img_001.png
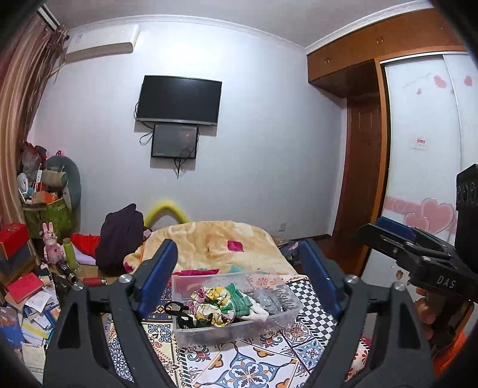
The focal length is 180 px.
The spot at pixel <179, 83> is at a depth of 1.336 m.
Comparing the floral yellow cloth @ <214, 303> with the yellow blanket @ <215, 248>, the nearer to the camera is the floral yellow cloth.
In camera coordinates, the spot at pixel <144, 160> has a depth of 1.444 m.
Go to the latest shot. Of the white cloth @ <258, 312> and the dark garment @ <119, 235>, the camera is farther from the dark garment.
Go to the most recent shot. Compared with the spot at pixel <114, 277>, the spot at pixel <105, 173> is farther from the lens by 0.625 m.
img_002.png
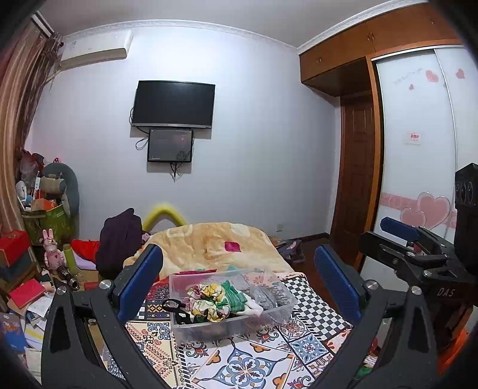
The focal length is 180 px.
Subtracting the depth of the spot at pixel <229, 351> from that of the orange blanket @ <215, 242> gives 0.662 m.
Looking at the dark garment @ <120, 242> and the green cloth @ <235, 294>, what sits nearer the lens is the green cloth.
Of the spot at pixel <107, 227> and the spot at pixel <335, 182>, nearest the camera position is the spot at pixel <107, 227>.
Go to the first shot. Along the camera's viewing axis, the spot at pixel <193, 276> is 0.381 m out.
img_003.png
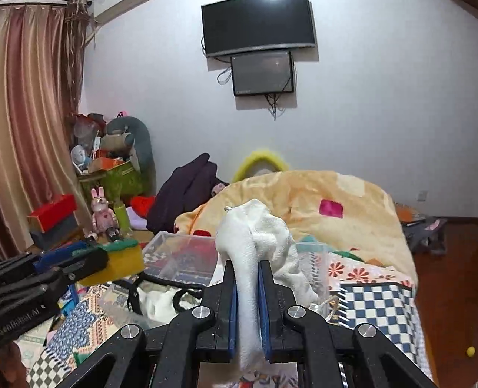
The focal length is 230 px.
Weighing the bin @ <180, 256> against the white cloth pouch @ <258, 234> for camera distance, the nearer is the white cloth pouch.
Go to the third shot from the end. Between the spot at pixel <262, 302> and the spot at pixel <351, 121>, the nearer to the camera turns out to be the spot at pixel <262, 302>.
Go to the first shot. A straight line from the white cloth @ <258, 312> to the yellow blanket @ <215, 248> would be 0.599 m long.
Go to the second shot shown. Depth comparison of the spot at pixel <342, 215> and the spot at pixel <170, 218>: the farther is the spot at pixel <342, 215>.
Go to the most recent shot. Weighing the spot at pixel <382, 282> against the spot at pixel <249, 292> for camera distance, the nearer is the spot at pixel <249, 292>.
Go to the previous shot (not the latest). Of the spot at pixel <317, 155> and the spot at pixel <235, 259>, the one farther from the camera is the spot at pixel <317, 155>.
